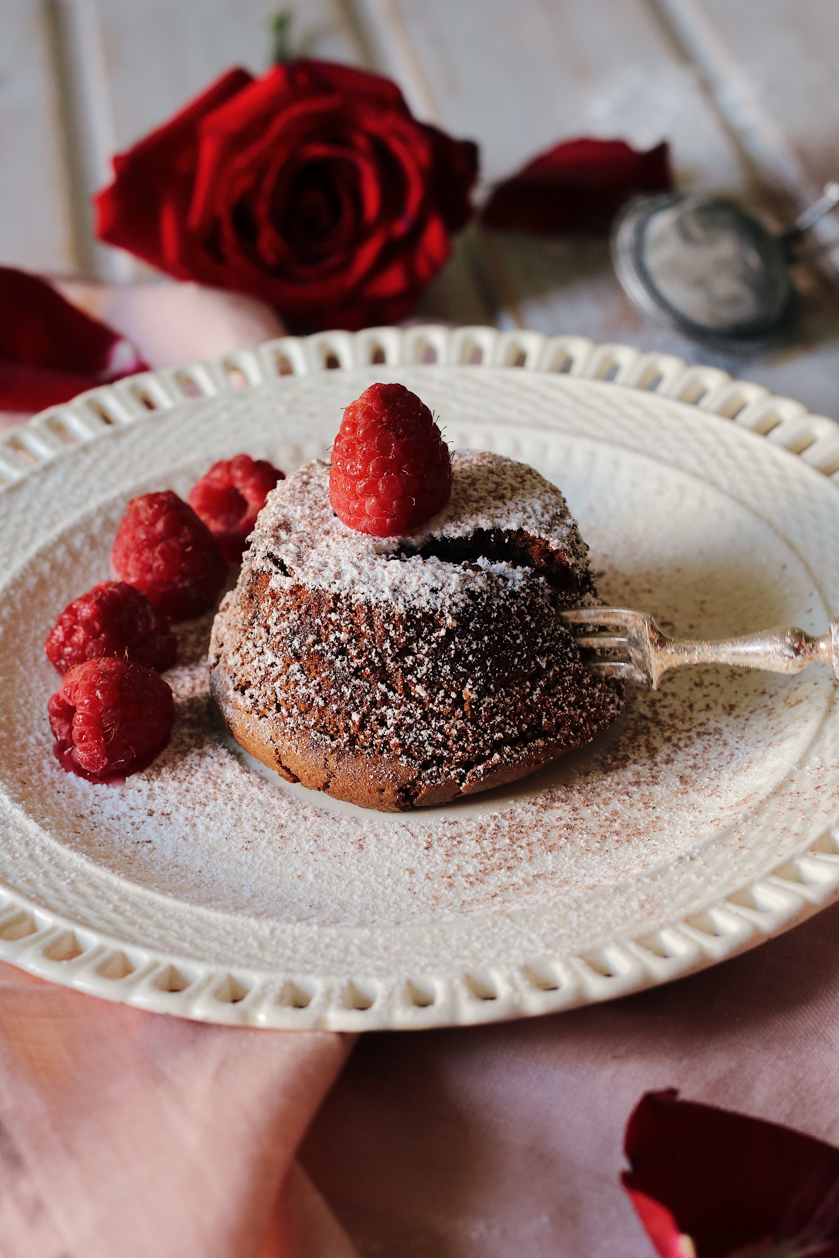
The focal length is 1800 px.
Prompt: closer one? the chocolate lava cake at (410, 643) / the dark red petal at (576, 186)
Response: chocolate lava cake

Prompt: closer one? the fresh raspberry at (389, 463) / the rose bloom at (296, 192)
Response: fresh raspberry

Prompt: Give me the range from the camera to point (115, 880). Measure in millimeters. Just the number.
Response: 280

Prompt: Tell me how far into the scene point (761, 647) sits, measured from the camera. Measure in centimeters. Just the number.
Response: 29.1

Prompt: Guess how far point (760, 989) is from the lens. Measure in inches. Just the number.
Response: 10.6

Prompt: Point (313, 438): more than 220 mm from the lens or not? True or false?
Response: True.

